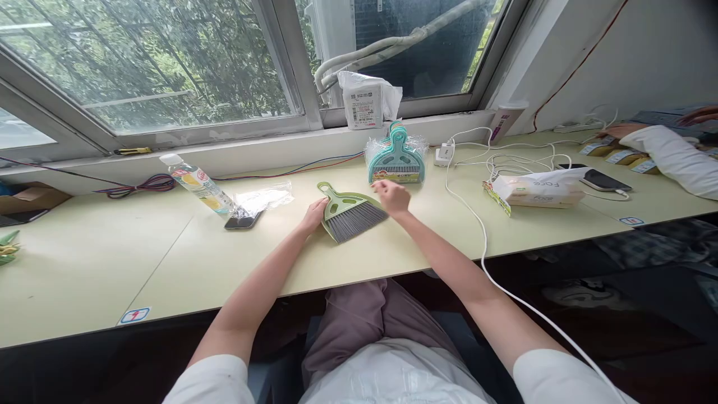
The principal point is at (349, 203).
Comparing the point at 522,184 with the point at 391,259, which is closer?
the point at 391,259

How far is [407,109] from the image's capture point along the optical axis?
0.78 metres

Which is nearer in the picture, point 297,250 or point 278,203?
point 297,250

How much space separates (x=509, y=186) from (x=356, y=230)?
398mm

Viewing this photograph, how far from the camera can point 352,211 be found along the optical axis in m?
0.45

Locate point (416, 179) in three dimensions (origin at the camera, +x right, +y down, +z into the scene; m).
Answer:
(0.207, -0.097, 0.550)

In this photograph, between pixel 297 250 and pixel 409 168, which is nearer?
pixel 297 250

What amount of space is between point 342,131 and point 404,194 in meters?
0.44

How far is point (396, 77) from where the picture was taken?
1.25m

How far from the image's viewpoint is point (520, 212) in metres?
0.42

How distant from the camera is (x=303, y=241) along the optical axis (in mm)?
374

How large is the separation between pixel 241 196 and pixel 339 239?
36.5cm

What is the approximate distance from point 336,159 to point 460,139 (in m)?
0.51

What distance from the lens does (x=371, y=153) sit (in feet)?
1.72

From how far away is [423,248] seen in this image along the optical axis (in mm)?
338

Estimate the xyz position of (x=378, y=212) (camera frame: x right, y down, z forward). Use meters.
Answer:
(0.075, 0.032, 0.457)

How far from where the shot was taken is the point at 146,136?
0.60m

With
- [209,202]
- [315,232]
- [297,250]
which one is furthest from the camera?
[209,202]

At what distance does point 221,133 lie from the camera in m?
0.64

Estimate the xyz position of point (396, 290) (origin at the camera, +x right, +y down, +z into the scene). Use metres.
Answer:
(0.127, 0.312, 0.480)

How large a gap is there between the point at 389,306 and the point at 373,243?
227 mm

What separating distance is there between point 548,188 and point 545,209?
0.230 feet

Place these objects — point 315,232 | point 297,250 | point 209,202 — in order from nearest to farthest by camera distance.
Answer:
point 297,250, point 315,232, point 209,202
